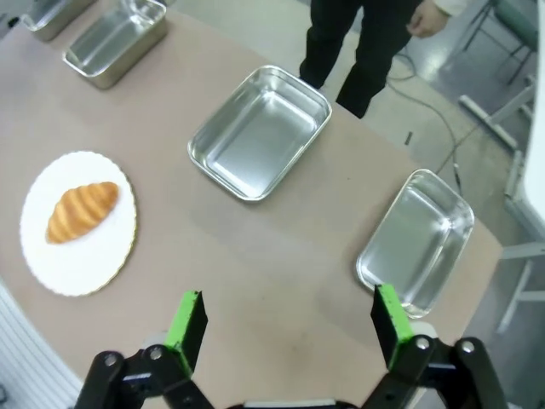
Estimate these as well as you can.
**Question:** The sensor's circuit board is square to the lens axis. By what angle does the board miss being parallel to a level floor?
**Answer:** ~13 degrees

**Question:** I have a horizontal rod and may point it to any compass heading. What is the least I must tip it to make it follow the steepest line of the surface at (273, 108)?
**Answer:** ~3 degrees

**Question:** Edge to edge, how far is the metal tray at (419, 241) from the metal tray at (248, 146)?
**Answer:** ~14 cm

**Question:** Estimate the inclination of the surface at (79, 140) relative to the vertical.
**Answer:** ~90 degrees

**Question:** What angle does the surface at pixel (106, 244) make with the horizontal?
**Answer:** ~10 degrees

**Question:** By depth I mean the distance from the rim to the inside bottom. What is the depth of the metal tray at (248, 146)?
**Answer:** ~5 cm

